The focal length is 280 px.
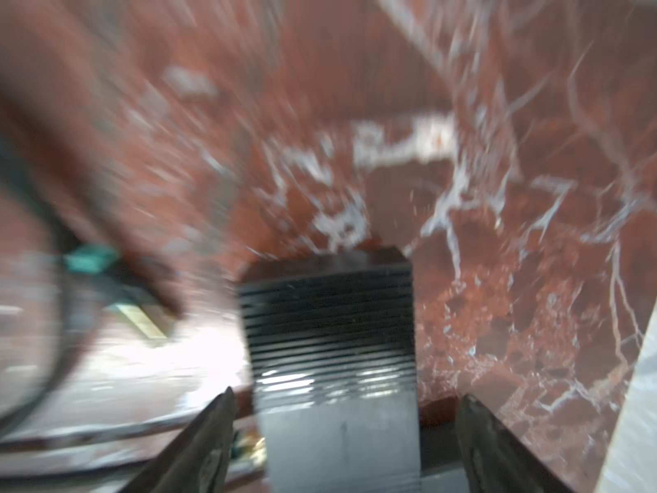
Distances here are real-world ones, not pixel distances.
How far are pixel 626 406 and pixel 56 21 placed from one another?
37.5 centimetres

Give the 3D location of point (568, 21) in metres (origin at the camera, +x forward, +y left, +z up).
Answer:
(0.125, -0.113, 0.098)

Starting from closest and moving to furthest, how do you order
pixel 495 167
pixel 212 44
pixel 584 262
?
pixel 212 44
pixel 495 167
pixel 584 262

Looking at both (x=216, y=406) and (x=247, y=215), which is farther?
(x=247, y=215)

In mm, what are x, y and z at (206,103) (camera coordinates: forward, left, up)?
(111, 47, 52)

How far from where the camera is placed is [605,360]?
0.583 feet

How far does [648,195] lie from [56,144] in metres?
0.291

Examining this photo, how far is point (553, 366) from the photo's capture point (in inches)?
6.75

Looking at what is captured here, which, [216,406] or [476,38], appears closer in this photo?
[216,406]

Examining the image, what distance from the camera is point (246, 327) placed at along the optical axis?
0.107m

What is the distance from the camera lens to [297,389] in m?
0.115

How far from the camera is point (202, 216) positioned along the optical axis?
120 millimetres

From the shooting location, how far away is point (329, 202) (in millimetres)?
127

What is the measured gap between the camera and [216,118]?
0.113 metres

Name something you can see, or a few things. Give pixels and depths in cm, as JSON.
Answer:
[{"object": "ribbed black power adapter", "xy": [329, 324], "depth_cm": 11.0}]

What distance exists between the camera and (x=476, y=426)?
75mm

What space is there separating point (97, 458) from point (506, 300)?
0.222 metres

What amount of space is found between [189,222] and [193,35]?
6.6cm
